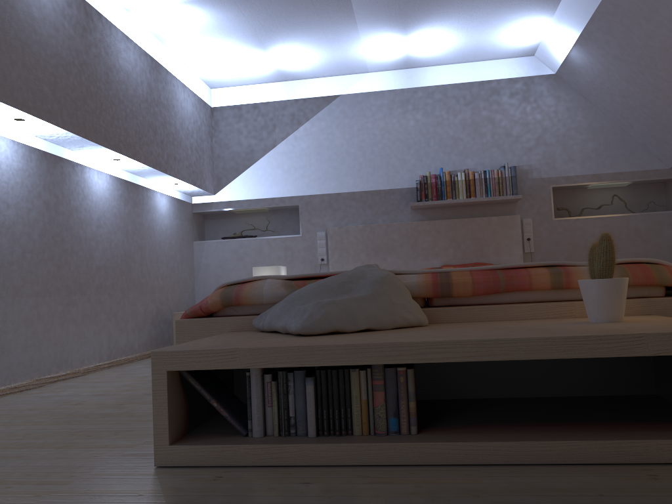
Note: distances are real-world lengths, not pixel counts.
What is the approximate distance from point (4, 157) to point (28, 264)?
0.57m

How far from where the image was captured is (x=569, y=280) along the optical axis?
2.11 m

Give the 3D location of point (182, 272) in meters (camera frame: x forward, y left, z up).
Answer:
(5.13, 1.35, -0.18)

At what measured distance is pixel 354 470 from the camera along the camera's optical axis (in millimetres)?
1431

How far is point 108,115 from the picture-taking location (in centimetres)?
359

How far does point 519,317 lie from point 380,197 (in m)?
3.24

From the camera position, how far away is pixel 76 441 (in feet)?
6.14

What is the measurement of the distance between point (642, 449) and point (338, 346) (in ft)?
2.48

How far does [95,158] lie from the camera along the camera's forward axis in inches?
149

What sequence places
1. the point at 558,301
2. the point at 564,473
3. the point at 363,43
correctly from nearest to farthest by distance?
1. the point at 564,473
2. the point at 558,301
3. the point at 363,43

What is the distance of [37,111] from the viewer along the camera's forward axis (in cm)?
291

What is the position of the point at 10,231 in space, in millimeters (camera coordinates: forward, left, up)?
(2990, 1674, 106)

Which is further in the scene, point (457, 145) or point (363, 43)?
point (457, 145)

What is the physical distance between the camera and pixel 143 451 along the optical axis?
1.71 metres

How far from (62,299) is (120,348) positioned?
2.42 ft

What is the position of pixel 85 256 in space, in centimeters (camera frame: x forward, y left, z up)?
(365, 157, -3)

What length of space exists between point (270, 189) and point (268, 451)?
4.02m

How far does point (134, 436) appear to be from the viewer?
6.24 ft

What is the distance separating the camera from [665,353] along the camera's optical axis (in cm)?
137

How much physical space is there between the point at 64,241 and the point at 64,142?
582mm

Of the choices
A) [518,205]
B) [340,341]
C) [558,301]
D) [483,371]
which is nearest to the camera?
[340,341]

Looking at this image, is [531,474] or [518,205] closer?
[531,474]

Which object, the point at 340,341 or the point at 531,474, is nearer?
the point at 531,474
